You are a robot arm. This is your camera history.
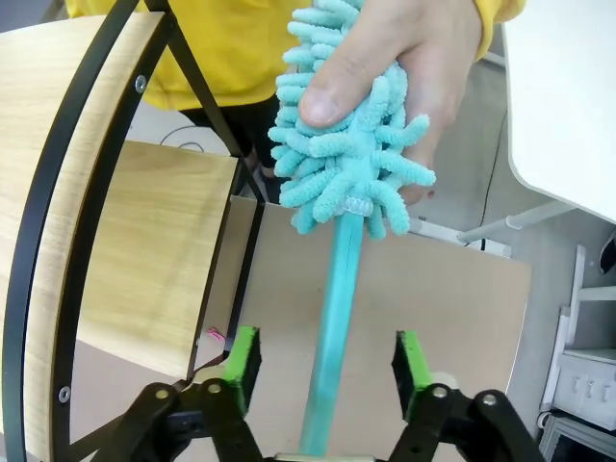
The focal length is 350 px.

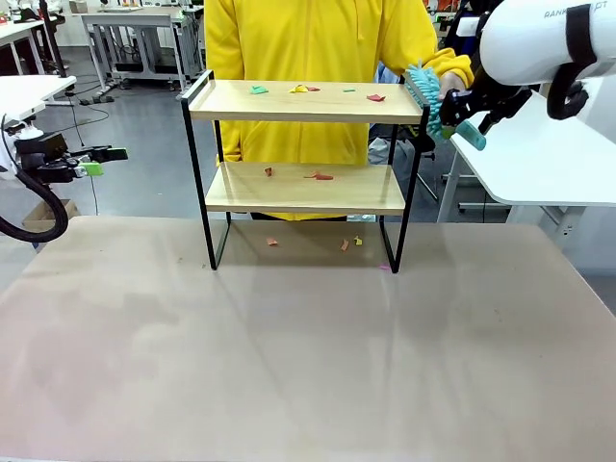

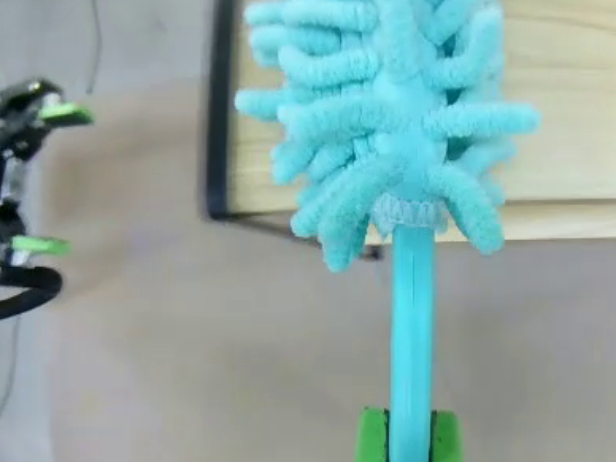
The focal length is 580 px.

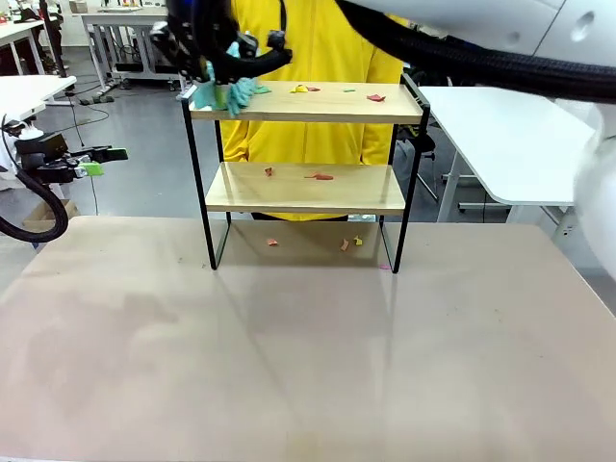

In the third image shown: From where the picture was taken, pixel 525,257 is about 49.2 cm away.
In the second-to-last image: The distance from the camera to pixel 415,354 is 13.7 cm.
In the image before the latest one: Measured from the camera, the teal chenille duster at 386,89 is 13.3 cm away.
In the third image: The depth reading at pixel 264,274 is 58.2 cm.
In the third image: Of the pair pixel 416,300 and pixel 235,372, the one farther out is pixel 235,372.
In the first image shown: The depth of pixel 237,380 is 11.3 cm.
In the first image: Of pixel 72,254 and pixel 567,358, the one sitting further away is pixel 567,358.
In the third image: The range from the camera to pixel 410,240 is 13.9 cm.
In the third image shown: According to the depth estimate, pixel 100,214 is 66.5 cm from the camera.
